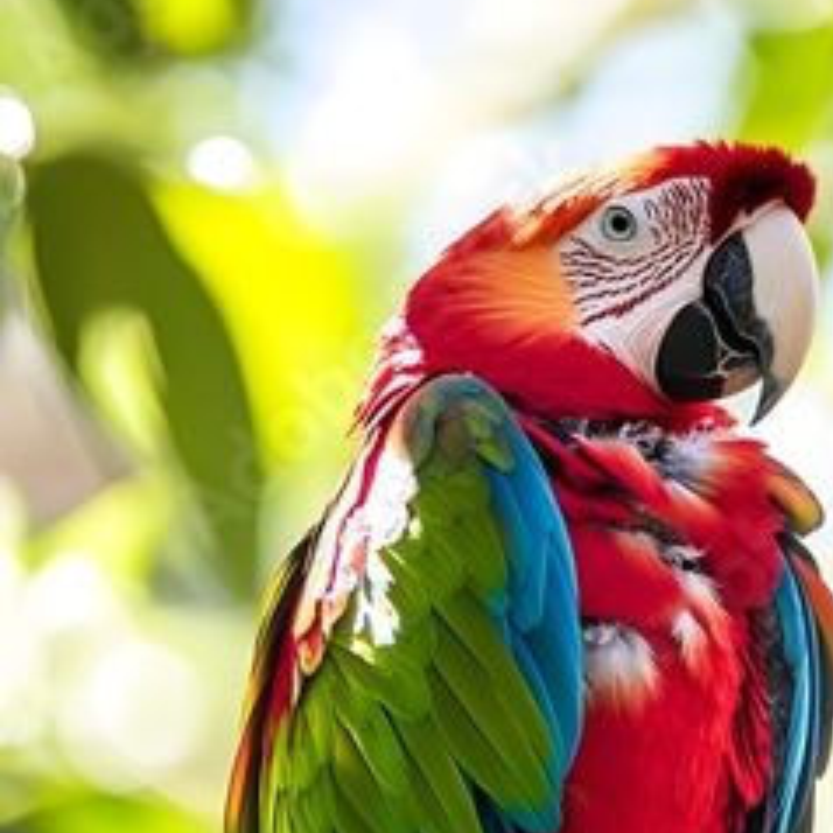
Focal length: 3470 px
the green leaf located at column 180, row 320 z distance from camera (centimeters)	118.9
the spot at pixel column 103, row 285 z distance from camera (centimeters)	117.5
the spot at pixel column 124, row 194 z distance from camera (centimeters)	119.1
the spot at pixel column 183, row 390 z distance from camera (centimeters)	116.9
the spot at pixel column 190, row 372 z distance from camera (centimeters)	117.5
